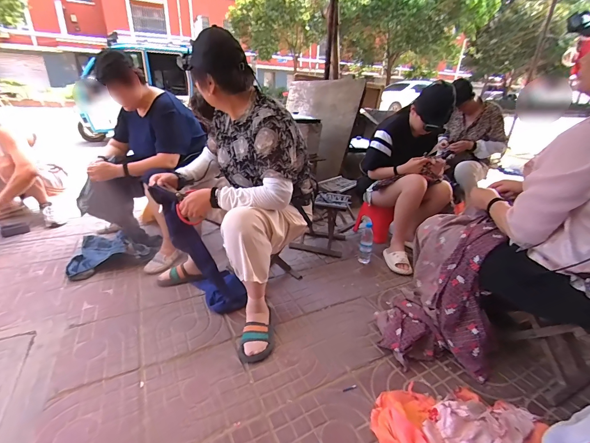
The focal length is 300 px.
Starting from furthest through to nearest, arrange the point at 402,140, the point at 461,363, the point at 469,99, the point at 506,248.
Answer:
1. the point at 469,99
2. the point at 402,140
3. the point at 461,363
4. the point at 506,248

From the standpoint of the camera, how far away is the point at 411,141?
5.166 ft

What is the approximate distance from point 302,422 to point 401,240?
117.4 centimetres

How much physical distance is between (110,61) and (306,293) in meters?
1.395

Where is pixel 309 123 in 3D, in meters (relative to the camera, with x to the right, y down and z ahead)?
(0.097, -0.673, 2.034)

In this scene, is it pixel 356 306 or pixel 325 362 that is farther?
pixel 356 306

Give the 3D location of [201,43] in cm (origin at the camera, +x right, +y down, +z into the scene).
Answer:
(-28.9, -54.7, 91.0)

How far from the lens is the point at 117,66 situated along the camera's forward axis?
136.7 cm

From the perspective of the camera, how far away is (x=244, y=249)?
941 mm

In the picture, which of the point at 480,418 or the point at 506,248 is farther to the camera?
the point at 506,248

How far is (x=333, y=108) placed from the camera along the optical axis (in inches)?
86.01

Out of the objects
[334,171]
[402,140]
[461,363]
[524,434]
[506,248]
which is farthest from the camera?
[334,171]

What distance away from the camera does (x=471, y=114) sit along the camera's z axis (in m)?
1.941

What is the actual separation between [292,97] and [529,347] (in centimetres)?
244.8

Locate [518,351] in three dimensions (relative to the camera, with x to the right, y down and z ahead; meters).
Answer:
(0.797, 0.465, 1.056)

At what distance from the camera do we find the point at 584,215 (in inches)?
27.64

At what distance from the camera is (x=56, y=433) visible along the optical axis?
2.611ft

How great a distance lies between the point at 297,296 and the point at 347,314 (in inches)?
9.84

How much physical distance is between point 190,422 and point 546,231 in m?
1.150

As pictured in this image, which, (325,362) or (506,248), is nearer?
(506,248)

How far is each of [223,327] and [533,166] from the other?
3.855 feet

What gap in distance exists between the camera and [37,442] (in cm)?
77.2

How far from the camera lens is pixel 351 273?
1612 mm
